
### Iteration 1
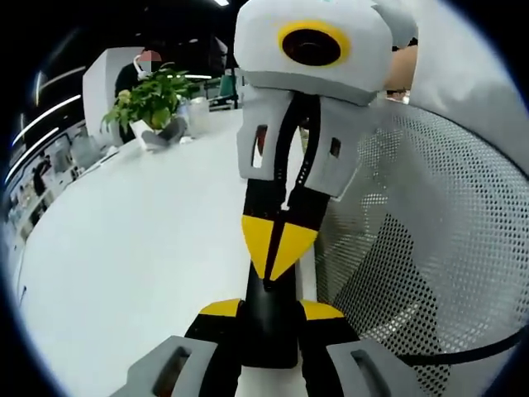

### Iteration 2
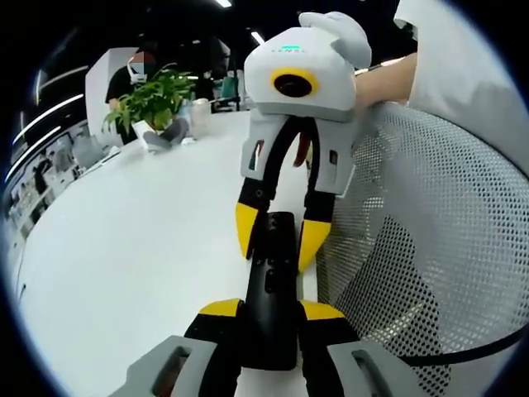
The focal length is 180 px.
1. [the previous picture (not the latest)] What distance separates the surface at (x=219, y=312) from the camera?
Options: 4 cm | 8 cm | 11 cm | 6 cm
8 cm
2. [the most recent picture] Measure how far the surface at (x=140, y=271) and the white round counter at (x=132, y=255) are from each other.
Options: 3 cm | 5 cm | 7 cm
3 cm
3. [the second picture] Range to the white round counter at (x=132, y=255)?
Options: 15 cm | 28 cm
15 cm
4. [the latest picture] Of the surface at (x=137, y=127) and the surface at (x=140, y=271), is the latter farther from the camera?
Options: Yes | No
No
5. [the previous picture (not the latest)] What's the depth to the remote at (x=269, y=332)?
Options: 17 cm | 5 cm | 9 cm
9 cm
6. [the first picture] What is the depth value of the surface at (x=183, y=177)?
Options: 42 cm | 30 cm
30 cm
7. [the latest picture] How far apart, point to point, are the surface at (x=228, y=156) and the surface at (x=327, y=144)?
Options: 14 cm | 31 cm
31 cm
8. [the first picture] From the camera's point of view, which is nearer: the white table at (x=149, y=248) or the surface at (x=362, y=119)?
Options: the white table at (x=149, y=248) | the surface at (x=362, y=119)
the surface at (x=362, y=119)
